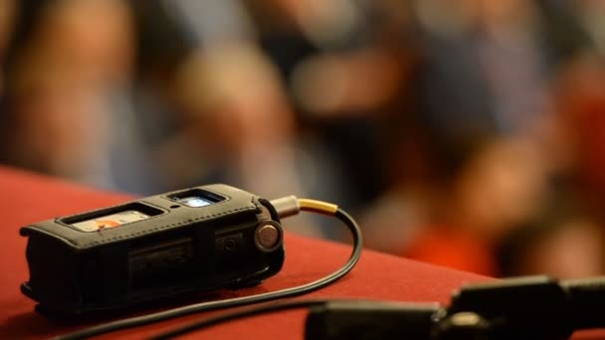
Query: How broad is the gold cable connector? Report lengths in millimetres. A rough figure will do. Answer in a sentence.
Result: Measured across, the gold cable connector comes to 7 millimetres.
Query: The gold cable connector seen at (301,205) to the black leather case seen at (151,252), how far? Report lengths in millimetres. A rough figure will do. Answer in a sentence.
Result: The real-world distance between the gold cable connector seen at (301,205) and the black leather case seen at (151,252) is approximately 94 millimetres.
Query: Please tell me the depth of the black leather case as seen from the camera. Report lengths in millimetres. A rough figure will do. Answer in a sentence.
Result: The black leather case sits 779 millimetres from the camera.
